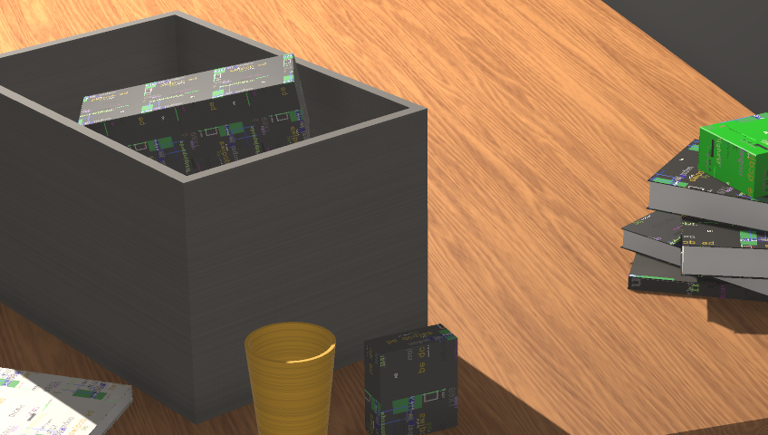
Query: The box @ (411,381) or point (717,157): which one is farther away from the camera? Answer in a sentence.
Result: Comparing how far the box @ (411,381) and point (717,157) are from the camera, the farther is point (717,157).
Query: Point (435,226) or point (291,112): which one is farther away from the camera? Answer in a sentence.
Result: Comparing how far point (435,226) and point (291,112) are from the camera, the farther is point (435,226).
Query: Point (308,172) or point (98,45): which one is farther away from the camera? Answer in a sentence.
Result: Comparing how far point (308,172) and point (98,45) are from the camera, the farther is point (98,45).
